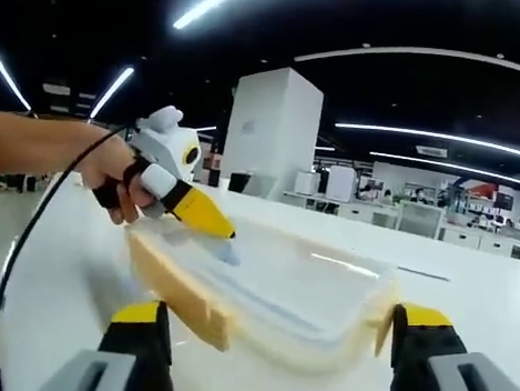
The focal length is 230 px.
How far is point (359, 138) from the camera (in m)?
5.22
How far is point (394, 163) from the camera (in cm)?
543.6
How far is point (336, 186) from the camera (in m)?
2.60
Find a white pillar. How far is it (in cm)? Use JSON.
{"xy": [273, 129], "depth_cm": 310.1}
